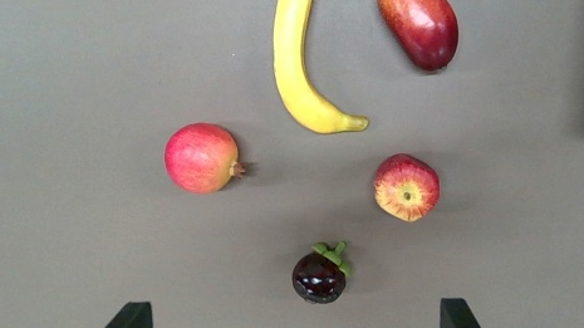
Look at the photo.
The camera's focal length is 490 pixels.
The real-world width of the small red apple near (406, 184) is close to 0.071 meters.
